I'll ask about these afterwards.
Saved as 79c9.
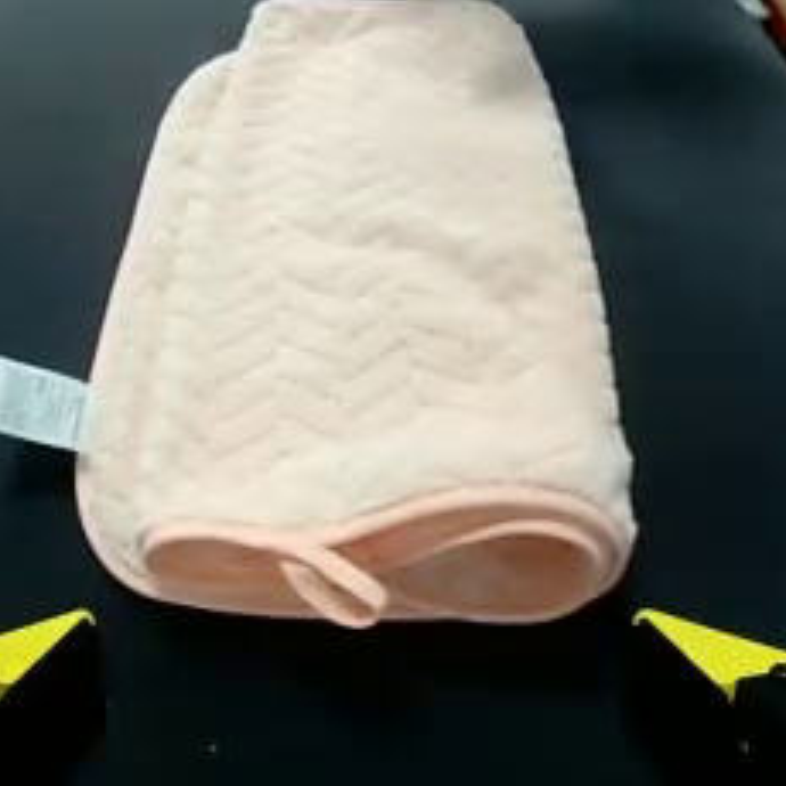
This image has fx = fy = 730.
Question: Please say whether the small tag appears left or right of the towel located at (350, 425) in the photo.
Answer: Left

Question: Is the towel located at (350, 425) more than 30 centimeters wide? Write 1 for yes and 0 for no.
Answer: 0

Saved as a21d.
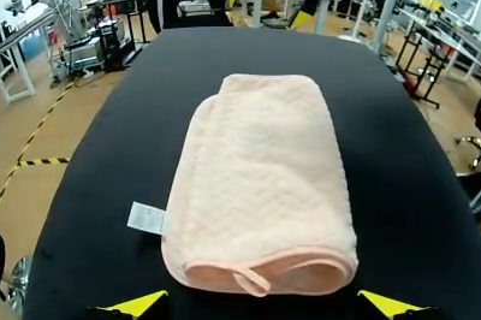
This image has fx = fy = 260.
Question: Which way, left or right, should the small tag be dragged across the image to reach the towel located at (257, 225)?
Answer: Right

